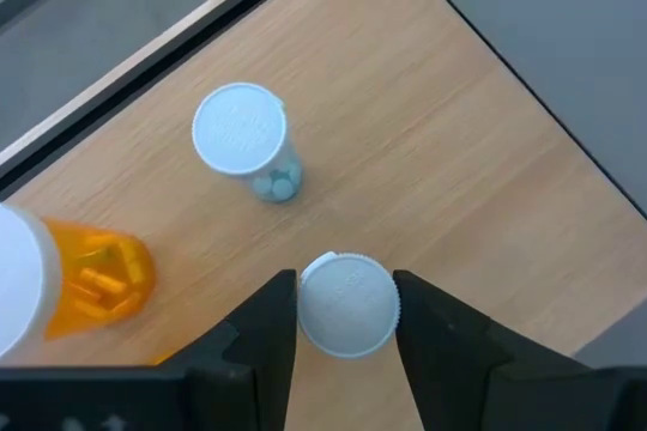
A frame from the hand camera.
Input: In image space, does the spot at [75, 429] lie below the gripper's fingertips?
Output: Yes.
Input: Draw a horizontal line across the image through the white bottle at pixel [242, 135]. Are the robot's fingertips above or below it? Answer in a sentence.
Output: The robot's fingertips appear below the white bottle at pixel [242, 135] in the image.
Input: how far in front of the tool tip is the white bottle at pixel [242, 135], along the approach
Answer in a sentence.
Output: I'd say 0.008 metres.
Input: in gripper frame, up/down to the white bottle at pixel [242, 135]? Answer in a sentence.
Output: The white bottle at pixel [242, 135] is 0.041 metres up.
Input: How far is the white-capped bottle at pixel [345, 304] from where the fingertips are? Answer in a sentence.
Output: I estimate 0.012 metres.
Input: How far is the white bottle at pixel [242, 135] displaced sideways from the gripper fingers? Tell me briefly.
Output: Roughly 0.028 metres left for the white bottle at pixel [242, 135].
